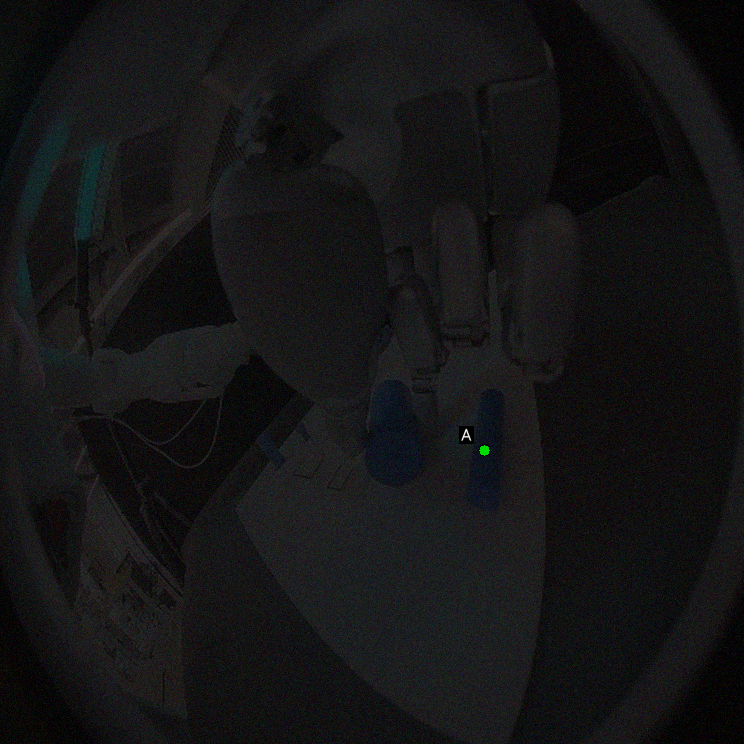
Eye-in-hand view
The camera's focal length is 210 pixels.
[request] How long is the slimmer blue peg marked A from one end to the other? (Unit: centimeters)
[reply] 4.9 cm
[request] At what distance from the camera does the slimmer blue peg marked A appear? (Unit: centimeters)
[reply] 8.0 cm
